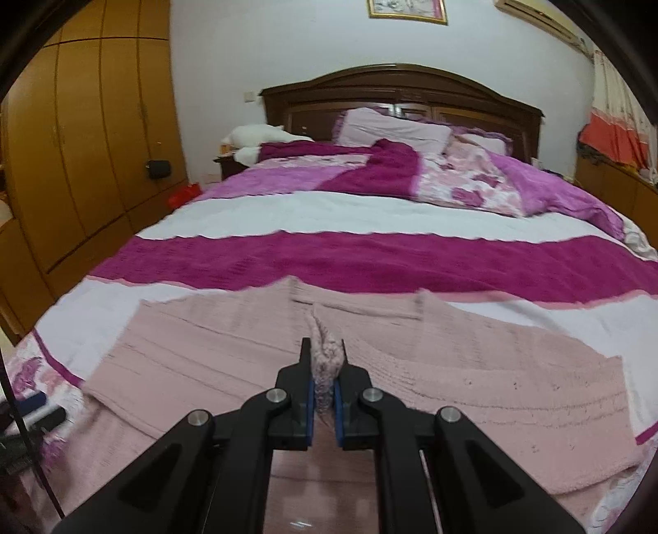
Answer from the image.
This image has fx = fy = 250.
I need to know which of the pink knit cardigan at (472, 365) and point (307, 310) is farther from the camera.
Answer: point (307, 310)
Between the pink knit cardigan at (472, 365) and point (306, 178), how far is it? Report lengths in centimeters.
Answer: 82.6
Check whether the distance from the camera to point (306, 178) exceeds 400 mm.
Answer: Yes
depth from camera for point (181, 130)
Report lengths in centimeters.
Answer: 177.9
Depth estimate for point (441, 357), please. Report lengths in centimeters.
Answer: 19.6
